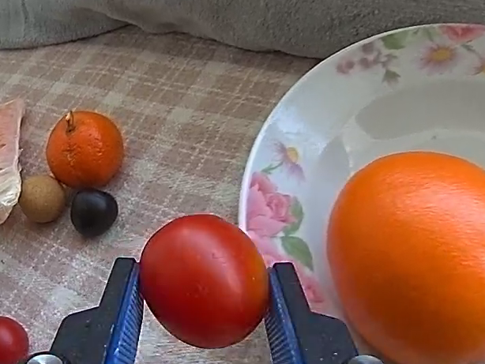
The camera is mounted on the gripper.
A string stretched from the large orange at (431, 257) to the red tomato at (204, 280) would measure 6.0 centimetres.
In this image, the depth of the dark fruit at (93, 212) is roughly 22.6 centimetres.
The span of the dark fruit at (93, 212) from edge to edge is 2.4 centimetres.
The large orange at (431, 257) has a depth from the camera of 11.6 centimetres.
